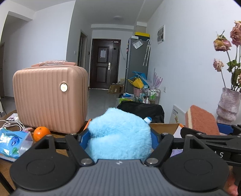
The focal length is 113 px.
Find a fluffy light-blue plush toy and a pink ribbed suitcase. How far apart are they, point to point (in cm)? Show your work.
Fluffy light-blue plush toy: pixel (120, 134), depth ≈ 11.9 cm
Pink ribbed suitcase: pixel (49, 99), depth ≈ 31.1 cm
Gap in the image plane ≈ 22.8 cm
Depth gap = 31.1 - 11.9 = 19.2 cm
Total distance = √(gap in the image plane² + depth gap²) = √(22.8² + 19.2²) = 29.8 cm
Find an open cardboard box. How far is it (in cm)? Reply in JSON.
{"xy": [164, 126], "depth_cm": 37.4}
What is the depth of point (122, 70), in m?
4.537
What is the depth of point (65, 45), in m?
2.137
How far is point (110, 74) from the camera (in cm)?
457.2
